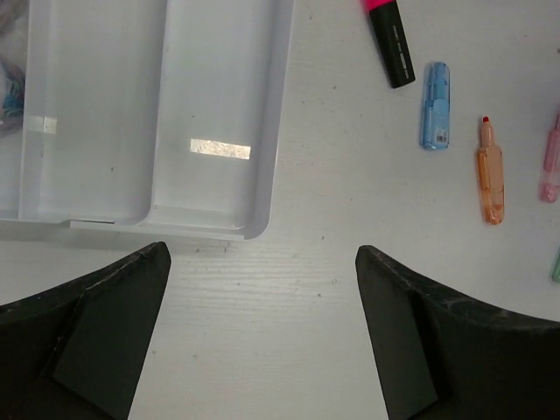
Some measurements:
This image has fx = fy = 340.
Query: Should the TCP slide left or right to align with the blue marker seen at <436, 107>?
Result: The blue marker seen at <436, 107>? right.
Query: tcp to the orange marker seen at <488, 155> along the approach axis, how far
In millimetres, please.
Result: About 196 millimetres along the axis.
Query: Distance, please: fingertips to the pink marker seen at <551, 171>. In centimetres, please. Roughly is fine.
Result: Close to 42 centimetres.
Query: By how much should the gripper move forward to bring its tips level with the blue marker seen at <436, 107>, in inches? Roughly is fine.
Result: The blue marker seen at <436, 107> is 8 inches ahead.
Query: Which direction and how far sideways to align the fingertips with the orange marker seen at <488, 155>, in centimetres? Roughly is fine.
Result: 23 centimetres right, more or less.
